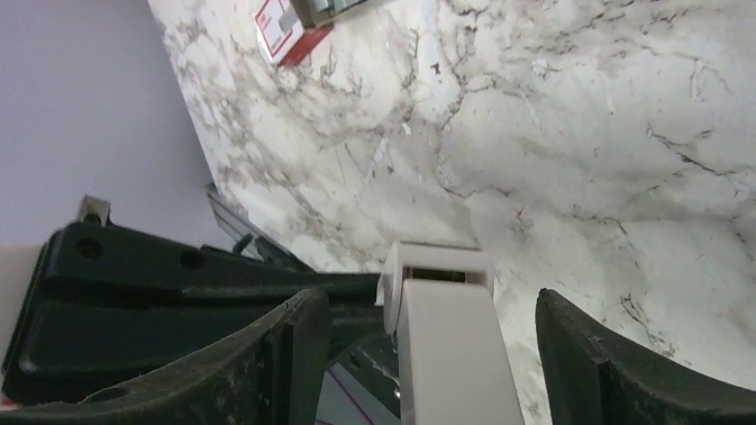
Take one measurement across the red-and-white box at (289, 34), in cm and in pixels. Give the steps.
Actual span: about 4.1 cm
Edges: (261, 5), (308, 53)
Span in the image = sqrt((308 - 261)^2 + (53 - 5)^2) = 67 px
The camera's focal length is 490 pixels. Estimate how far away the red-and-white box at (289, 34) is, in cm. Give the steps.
Distance from the camera = focal length * actual span / span in the image = 490 * 4.1 / 67 = 30.0 cm
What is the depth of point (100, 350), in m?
0.16
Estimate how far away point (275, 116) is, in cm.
40.5
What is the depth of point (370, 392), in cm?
50.2
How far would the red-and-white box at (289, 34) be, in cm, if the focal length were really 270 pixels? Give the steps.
Distance from the camera = focal length * actual span / span in the image = 270 * 4.1 / 67 = 16.5 cm
